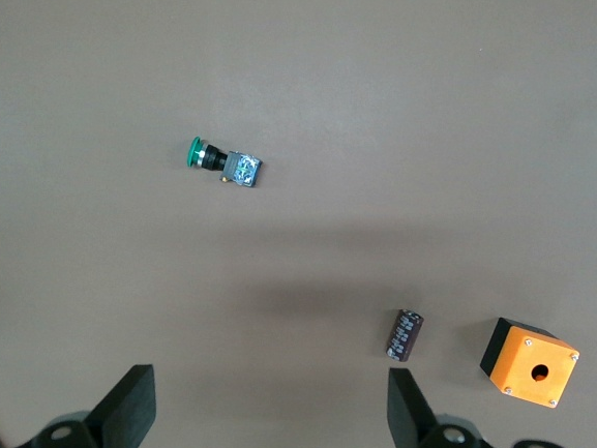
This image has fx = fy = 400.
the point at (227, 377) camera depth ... 0.547m.
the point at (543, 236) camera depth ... 0.510m.
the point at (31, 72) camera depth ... 0.492m.
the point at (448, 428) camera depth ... 0.107m.
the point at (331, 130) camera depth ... 0.496m.
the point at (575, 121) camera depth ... 0.489m.
